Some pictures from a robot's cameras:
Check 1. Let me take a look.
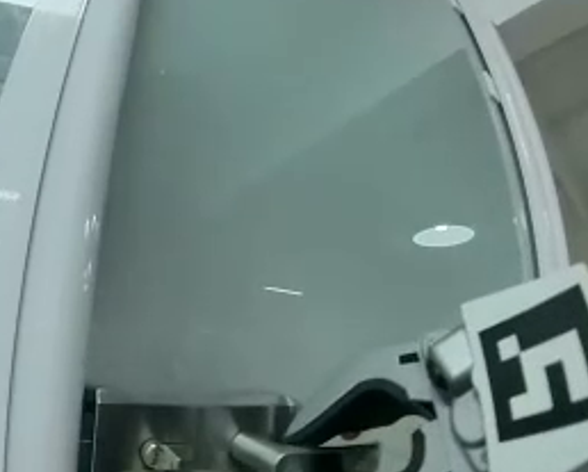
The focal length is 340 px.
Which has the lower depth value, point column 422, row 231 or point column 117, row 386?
point column 117, row 386
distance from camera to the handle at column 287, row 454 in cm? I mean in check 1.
18.8 centimeters
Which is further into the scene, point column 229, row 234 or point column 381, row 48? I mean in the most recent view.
point column 381, row 48
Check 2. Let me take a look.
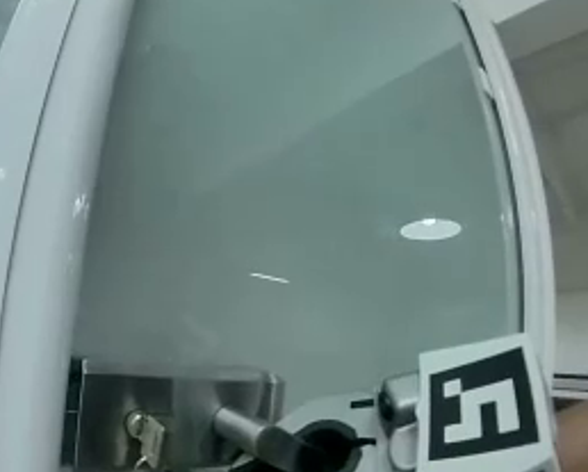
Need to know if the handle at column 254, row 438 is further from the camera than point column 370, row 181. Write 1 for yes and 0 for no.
0
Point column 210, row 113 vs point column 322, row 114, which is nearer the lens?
point column 210, row 113
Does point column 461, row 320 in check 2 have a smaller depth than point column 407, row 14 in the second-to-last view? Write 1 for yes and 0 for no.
1
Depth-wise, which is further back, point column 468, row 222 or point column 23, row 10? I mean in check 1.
point column 468, row 222
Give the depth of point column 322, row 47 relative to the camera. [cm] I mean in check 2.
42.8 centimeters
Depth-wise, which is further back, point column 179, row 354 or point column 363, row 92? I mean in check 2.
point column 363, row 92
